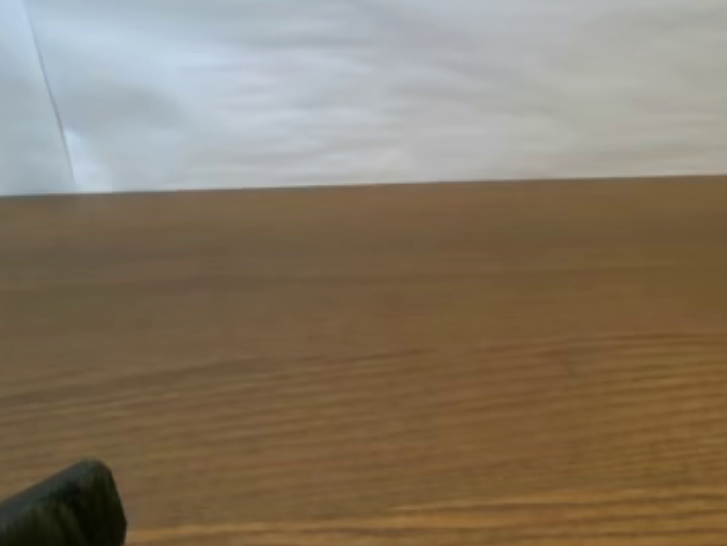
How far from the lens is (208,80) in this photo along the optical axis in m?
0.59

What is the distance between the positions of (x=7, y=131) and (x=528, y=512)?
21.34 inches

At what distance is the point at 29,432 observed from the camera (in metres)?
0.37

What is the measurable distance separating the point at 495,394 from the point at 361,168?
12.40 inches

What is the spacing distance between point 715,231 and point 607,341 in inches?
8.28

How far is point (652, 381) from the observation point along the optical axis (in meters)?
0.38

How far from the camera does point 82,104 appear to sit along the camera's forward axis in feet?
1.97

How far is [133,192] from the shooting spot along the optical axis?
64.3 cm

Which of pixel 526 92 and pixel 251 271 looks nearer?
pixel 251 271

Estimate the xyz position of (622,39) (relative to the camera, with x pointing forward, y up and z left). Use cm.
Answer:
(58.0, 20.9, -23.2)

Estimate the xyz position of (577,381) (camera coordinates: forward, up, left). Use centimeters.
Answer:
(38.7, -6.5, -12.9)

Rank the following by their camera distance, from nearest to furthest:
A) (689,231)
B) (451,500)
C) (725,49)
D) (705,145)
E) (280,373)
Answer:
1. (451,500)
2. (280,373)
3. (689,231)
4. (725,49)
5. (705,145)

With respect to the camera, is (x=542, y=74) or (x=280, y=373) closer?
(x=280, y=373)

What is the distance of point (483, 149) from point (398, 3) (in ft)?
0.50

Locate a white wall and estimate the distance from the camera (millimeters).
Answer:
(459, 45), 580 millimeters

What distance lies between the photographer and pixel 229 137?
618mm

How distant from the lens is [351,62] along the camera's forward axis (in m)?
0.59

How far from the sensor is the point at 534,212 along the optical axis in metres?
0.59
